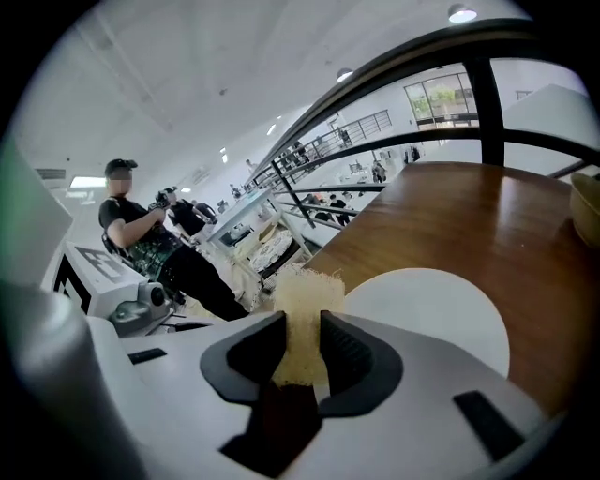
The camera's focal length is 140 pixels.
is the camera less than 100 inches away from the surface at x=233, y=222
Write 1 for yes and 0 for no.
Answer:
1
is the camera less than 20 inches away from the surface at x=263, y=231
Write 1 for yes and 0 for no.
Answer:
0
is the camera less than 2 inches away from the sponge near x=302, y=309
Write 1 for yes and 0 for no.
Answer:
0
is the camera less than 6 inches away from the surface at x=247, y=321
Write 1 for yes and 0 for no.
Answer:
1
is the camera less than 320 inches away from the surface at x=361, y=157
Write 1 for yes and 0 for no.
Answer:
1
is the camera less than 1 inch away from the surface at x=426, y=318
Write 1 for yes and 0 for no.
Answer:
0
